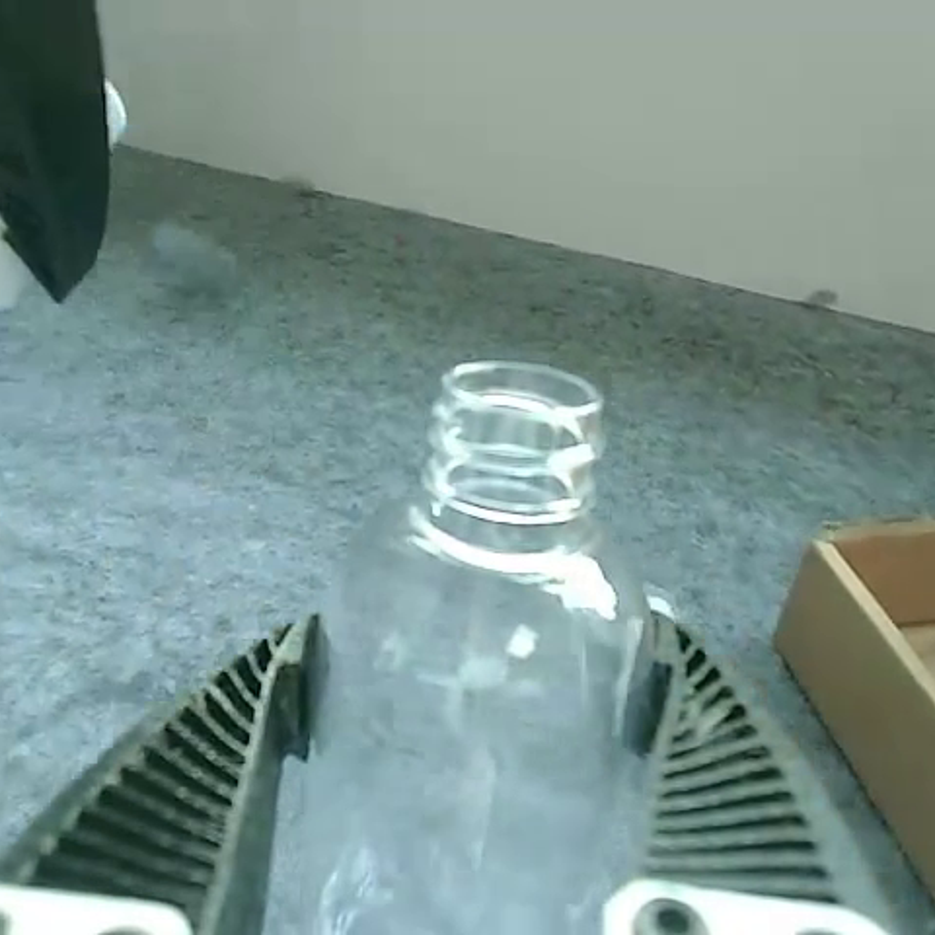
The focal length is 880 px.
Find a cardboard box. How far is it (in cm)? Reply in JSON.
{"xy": [863, 647], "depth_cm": 21.4}
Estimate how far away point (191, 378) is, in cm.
33.7
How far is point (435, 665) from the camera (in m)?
0.102
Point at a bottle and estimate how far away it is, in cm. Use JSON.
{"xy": [486, 661], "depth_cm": 10.1}
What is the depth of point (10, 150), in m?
0.106
